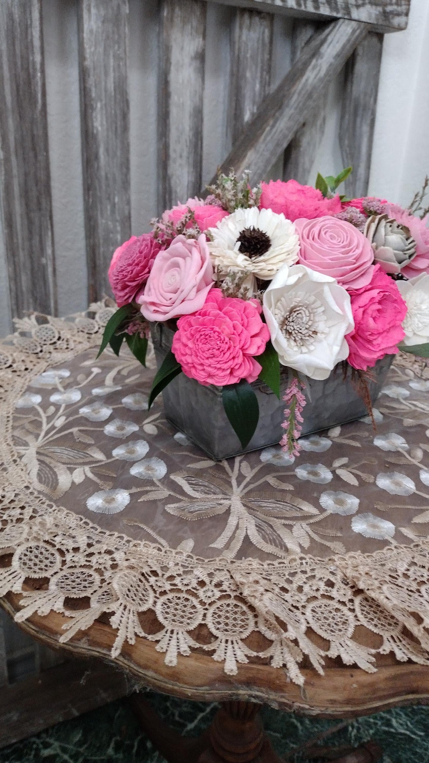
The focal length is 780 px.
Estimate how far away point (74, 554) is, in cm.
58.2
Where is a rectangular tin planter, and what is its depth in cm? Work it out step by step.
Location: (217, 426)
Opposite edges: (164, 405), (377, 396)
Size in the image = sqrt((377 - 164)^2 + (405 - 396)^2) = 213 px
Actual size: about 19.7 cm
Distance from the camera = focal length * actual size / size in the image = 780 * 19.7 / 213 = 72.1 cm
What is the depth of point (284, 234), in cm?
65.5
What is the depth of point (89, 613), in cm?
53.4
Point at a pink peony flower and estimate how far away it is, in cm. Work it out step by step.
Location: (376, 320)
Opposite edges: (365, 370), (385, 273)
Size in the image = sqrt((385 - 365)^2 + (370 - 273)^2) = 99 px
Actual size: about 8.3 cm
Distance from the camera = focal length * actual size / size in the image = 780 * 8.3 / 99 = 65.4 cm
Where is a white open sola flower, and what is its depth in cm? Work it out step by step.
Location: (308, 320)
Opposite edges: (292, 266), (324, 378)
Size in the image = sqrt((324 - 292)^2 + (378 - 266)^2) = 116 px
Actual size: about 9.4 cm
Distance from the camera = focal length * actual size / size in the image = 780 * 9.4 / 116 = 63.2 cm
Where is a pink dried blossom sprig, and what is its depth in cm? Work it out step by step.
Location: (293, 415)
Opposite edges: (290, 455), (296, 371)
Size in the image = sqrt((296 - 290)^2 + (455 - 371)^2) = 84 px
Actual size: about 7.0 cm
Distance from the camera = focal length * actual size / size in the image = 780 * 7.0 / 84 = 65.0 cm
